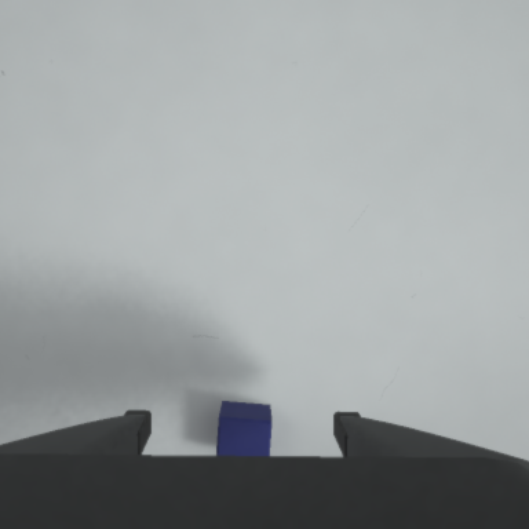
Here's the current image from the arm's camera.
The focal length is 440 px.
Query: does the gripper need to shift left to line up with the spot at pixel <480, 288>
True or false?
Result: false
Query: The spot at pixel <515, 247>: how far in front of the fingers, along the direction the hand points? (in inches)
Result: 1.6in in the pointing direction.
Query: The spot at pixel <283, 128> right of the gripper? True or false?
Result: true
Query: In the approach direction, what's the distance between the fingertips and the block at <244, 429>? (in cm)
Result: 1.9cm from the fingertips.
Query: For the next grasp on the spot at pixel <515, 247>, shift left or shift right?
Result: right
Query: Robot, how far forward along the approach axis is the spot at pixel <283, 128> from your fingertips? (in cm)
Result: 4.5cm more.
